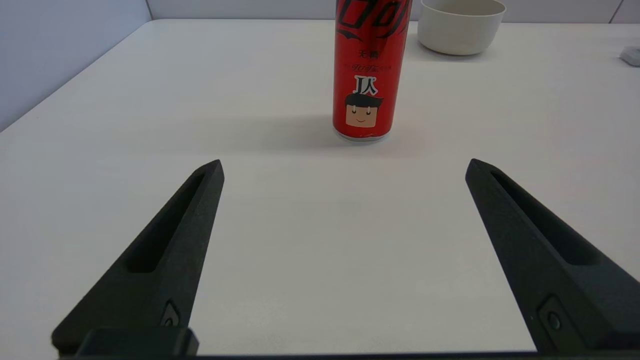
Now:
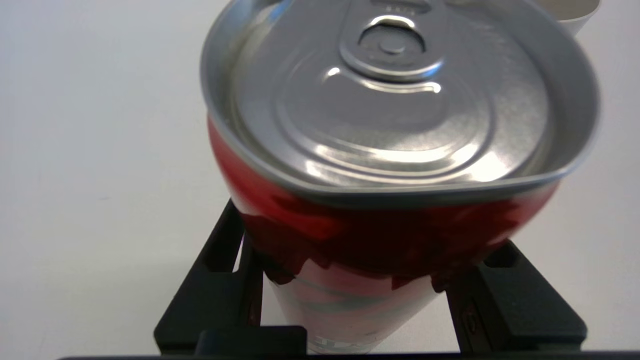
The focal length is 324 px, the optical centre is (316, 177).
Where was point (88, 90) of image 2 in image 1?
[214, 59]
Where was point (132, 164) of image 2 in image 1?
[244, 84]
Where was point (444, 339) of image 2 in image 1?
[425, 143]
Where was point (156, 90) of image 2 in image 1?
[253, 58]
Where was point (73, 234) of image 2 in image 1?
[216, 106]
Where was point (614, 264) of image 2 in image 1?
[532, 121]
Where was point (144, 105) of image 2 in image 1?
[247, 64]
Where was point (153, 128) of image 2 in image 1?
[254, 72]
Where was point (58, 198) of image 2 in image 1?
[205, 95]
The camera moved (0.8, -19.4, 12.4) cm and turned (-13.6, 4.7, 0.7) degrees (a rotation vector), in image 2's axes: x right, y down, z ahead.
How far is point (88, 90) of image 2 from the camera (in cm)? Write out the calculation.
Same point in image 1: (214, 59)
Lens distortion: small
Without the rotation = (214, 59) rotated by (13.6, -4.7, -0.7) degrees = (166, -43)
Parallax in y = -43 − 90 = -133 px
Pixels from centre = -43 − 177 = -220 px
Depth = (focal length × move down − pixels from centre × move ahead) ÷ parallax = (324 × (-19.4) − (-220) × 12.4) ÷ (-133) = (-6285.6 − (-2728)) ÷ (-133) = -3557.6 ÷ (-133) = 26.7 cm
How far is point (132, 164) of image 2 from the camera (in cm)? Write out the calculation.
Same point in image 1: (244, 84)
Lens distortion: small
Without the rotation = (244, 84) rotated by (13.6, -4.7, -0.7) degrees = (204, -10)
Parallax in y = -10 − 164 = -174 px
Pixels from centre = -10 − 177 = -187 px
Depth = (focal length × move down − pixels from centre × move ahead) ÷ parallax = (324 × (-19.4) − (-187) × 12.4) ÷ (-174) = (-6285.6 − (-2318.8)) ÷ (-174) = -3966.8 ÷ (-174) = 22.8 cm
